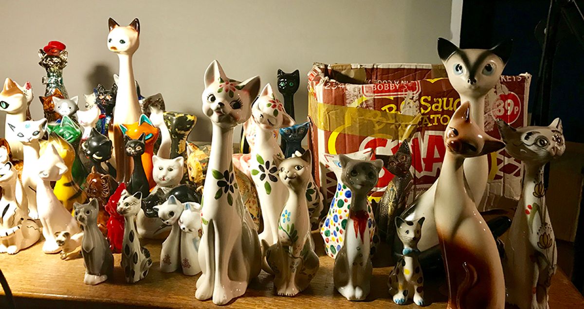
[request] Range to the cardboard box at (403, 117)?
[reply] around 111.9 cm
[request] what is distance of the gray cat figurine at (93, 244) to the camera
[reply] around 99.4 cm
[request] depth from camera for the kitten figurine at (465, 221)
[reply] around 88.1 cm
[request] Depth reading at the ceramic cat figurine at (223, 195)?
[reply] around 94.4 cm
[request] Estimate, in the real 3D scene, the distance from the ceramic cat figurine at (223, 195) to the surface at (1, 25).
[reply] around 73.9 cm
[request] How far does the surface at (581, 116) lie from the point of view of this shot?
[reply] around 133.7 cm
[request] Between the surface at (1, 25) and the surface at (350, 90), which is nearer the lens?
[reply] the surface at (350, 90)
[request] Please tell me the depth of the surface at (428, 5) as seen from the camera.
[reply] around 131.0 cm
